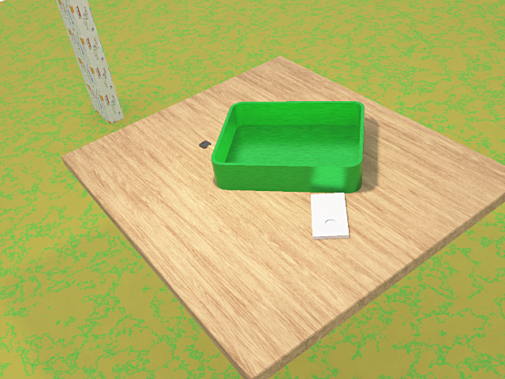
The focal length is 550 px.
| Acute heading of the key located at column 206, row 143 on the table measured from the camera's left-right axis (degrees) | 44 |
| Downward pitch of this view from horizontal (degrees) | 40 |
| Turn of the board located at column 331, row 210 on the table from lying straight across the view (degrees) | 87 |
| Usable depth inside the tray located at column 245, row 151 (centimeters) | 6 |
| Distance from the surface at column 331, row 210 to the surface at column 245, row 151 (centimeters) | 29 |
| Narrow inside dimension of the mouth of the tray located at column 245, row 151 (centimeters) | 24 |
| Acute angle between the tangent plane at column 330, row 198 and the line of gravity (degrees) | 90 |
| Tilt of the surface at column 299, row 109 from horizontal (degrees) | 90 |
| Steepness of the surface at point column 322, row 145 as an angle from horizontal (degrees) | 0 |
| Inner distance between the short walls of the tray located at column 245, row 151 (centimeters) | 31 |
